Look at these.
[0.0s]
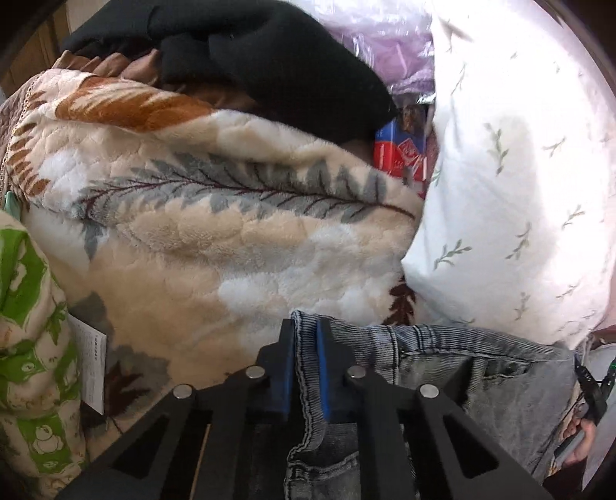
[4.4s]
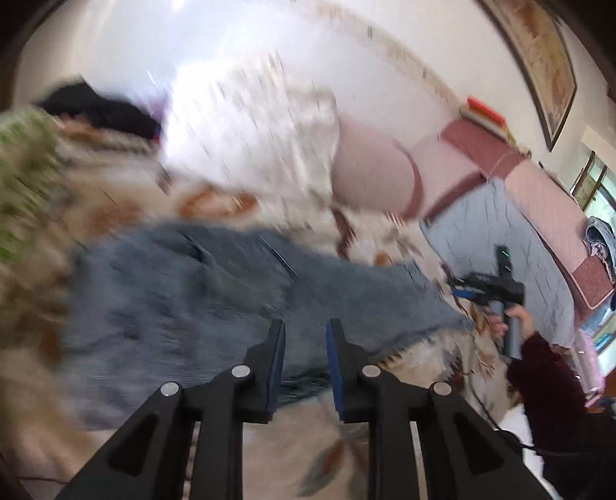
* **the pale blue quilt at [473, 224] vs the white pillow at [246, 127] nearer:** the white pillow
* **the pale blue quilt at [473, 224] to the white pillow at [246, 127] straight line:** 0.725 m
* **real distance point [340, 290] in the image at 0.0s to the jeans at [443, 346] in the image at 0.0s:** 0.076 m
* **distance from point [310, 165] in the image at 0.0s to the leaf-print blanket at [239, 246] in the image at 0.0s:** 0.057 m
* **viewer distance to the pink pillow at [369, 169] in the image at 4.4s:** 0.594 m
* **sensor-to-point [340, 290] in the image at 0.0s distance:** 0.133 m
